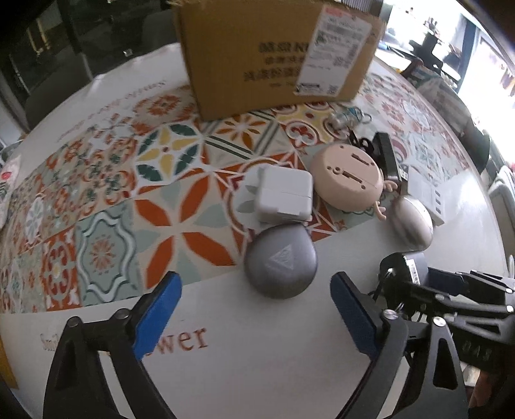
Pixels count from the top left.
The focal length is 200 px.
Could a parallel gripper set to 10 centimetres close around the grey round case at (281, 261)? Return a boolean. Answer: true
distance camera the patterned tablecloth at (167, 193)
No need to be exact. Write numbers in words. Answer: seventeen centimetres
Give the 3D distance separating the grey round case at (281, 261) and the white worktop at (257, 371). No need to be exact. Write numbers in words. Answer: nine centimetres
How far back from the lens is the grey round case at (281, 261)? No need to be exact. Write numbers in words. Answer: thirteen centimetres
